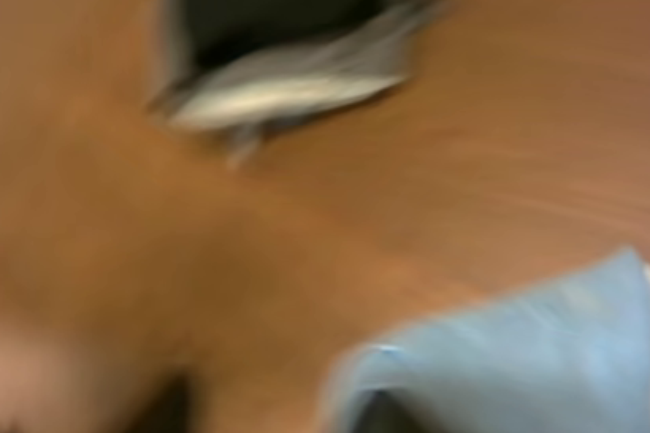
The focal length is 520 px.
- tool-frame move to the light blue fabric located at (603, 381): right 21.4 centimetres, down 17.0 centimetres, forward 18.4 centimetres
